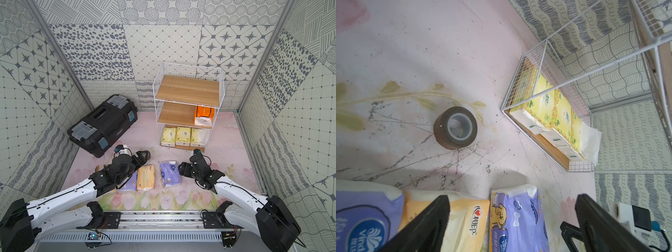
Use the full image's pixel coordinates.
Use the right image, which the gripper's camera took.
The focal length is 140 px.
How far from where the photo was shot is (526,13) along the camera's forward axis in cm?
45.9

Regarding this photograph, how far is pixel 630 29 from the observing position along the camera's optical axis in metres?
0.428

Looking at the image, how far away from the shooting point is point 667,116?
187mm

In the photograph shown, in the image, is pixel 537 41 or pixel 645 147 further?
pixel 645 147

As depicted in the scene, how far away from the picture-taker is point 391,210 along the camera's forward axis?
125 mm

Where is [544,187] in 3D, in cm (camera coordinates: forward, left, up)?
(35.5, -10.3, -14.7)

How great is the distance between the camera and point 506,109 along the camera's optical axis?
288mm

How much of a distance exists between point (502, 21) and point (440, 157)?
1.147ft

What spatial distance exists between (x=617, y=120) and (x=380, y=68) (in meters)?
0.904

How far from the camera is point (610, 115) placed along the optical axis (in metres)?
0.732

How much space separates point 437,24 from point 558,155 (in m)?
0.399

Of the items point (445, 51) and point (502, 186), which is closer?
point (445, 51)

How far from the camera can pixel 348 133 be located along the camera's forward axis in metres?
0.156

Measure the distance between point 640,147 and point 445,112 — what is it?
2.599ft

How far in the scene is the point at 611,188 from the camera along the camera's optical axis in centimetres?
61.2

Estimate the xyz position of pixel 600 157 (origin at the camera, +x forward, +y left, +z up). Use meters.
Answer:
(0.692, -0.494, -0.151)

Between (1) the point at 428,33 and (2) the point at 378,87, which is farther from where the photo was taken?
(1) the point at 428,33

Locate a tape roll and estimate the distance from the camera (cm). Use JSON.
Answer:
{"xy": [455, 127], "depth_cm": 20.8}
